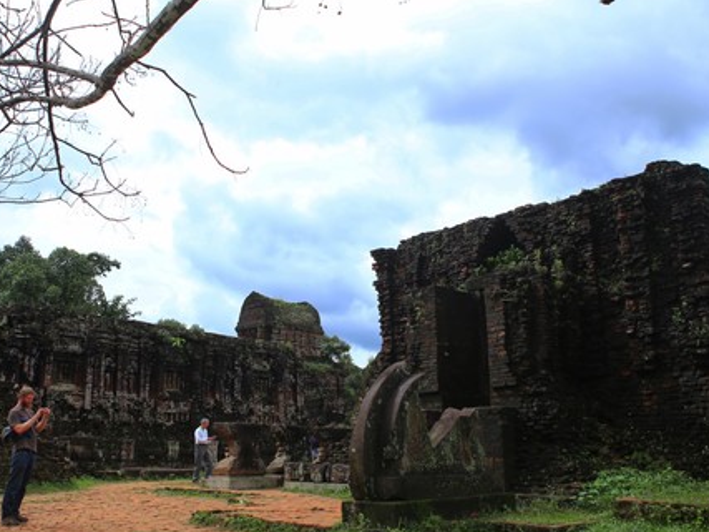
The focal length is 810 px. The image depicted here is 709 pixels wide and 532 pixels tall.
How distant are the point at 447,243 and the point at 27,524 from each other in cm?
1026

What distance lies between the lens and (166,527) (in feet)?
27.1

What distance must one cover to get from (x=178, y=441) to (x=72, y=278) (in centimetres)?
1484

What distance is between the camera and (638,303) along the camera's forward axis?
511 inches

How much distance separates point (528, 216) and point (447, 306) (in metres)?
2.83

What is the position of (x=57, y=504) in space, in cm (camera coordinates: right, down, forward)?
(-408, 327, 1100)

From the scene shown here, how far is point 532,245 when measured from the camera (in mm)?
14936

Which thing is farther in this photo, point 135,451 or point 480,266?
point 135,451

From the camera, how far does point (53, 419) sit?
22.0 meters

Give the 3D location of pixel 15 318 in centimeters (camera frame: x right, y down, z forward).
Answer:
(-969, 150, 2277)

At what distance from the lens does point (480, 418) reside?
994 centimetres

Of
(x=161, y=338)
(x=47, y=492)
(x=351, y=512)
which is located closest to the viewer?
(x=351, y=512)

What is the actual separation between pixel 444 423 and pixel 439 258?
7.95 meters

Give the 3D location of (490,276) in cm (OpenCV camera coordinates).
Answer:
(222, 18, 1343)

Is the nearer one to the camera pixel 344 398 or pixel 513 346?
pixel 513 346

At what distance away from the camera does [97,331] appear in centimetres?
2411

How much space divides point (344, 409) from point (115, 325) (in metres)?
9.38

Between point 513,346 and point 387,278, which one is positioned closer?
point 513,346

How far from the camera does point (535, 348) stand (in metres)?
12.7

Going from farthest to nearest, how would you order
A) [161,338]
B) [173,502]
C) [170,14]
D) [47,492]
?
1. [161,338]
2. [47,492]
3. [173,502]
4. [170,14]

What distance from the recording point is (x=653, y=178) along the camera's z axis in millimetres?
13188

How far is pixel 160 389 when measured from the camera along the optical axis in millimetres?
25658

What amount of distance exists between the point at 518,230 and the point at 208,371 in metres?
15.1
